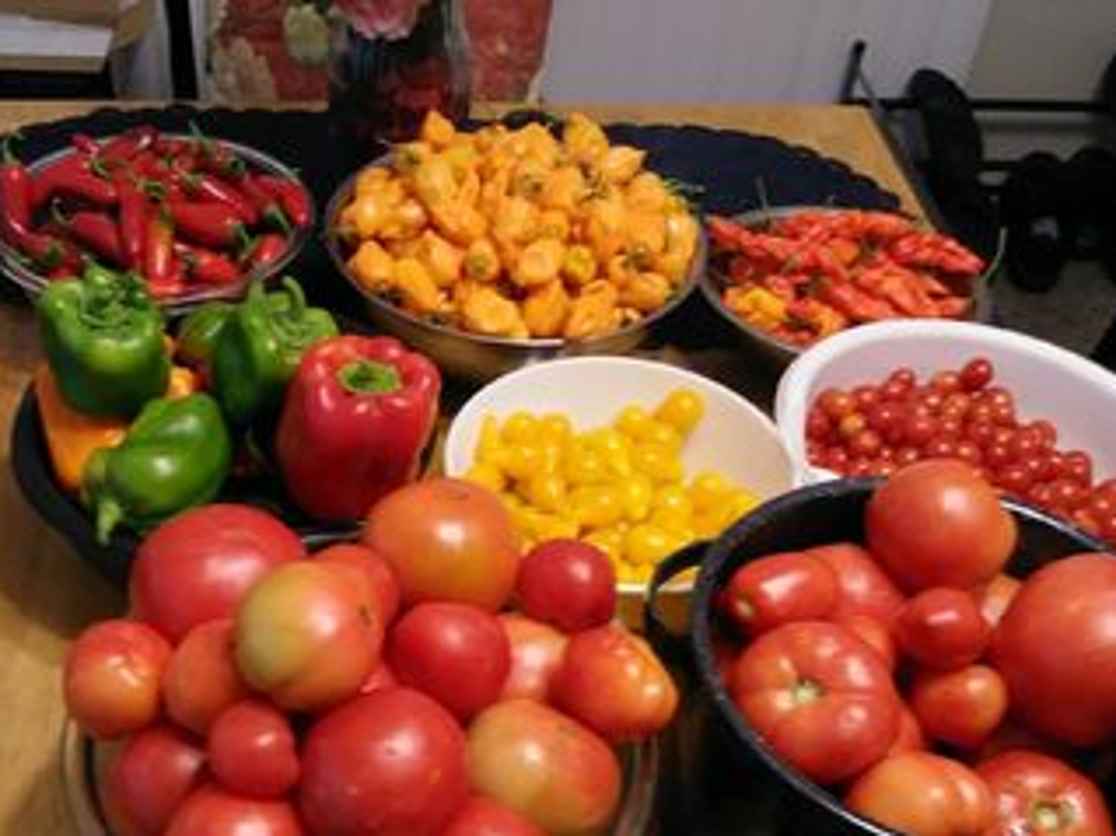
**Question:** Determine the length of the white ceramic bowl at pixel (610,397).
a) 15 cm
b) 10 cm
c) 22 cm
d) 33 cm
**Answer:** c

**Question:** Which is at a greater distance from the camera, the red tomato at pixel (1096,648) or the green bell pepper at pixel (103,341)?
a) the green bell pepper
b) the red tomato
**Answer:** a

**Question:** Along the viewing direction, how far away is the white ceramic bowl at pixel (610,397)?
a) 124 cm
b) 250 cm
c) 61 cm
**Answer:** a

